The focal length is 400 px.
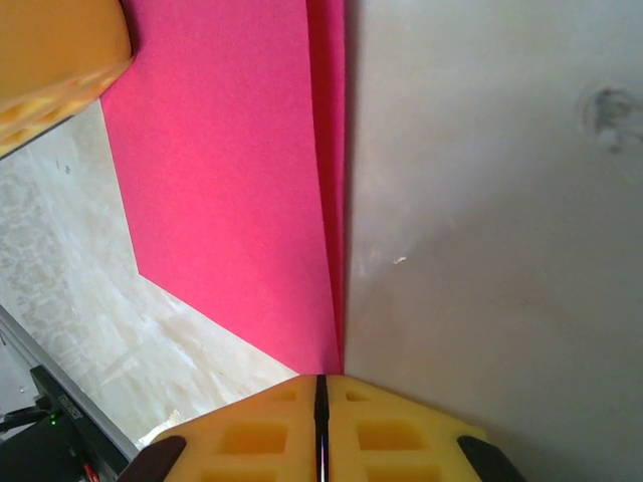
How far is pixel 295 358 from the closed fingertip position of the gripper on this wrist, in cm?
1.1

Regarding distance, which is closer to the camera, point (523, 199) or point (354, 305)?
point (523, 199)

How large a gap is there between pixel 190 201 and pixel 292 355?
1.92 inches

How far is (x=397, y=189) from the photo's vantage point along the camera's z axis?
0.064 m

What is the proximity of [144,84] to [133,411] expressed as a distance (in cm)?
19.2

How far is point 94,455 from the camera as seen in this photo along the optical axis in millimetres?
309

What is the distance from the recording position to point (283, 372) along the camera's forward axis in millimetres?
105

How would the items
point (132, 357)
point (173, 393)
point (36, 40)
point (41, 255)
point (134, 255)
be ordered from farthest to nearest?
1. point (41, 255)
2. point (132, 357)
3. point (173, 393)
4. point (134, 255)
5. point (36, 40)

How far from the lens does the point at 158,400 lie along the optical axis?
7.24 inches

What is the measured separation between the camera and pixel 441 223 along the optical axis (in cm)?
6.1

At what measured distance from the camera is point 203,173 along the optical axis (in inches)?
3.82

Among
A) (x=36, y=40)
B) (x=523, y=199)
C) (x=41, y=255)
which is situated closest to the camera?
(x=523, y=199)

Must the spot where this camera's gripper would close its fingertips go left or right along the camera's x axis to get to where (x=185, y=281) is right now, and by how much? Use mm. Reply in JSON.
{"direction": "left", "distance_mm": 43}

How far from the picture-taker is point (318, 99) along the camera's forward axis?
0.067m

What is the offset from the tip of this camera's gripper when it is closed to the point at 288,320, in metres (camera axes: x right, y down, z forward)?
(-0.009, -0.017, 0.002)

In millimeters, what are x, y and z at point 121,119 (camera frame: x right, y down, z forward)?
(-59, -37, 115)

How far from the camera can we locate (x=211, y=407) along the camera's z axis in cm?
14.6

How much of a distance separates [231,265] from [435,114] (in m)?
0.066

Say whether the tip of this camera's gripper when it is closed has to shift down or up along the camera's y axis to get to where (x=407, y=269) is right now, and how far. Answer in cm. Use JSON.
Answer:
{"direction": "up", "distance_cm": 3.1}

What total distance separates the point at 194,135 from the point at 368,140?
49mm

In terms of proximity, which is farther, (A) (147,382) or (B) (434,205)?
(A) (147,382)

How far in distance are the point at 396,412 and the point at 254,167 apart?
56mm

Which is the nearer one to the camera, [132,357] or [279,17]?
[279,17]

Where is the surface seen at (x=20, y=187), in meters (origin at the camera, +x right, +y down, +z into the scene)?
(-0.167, -0.032, 0.216)

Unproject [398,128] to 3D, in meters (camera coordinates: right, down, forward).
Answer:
(0.012, -0.018, 0.061)

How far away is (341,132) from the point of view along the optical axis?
6.6cm

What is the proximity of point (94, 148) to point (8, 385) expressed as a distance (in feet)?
2.023
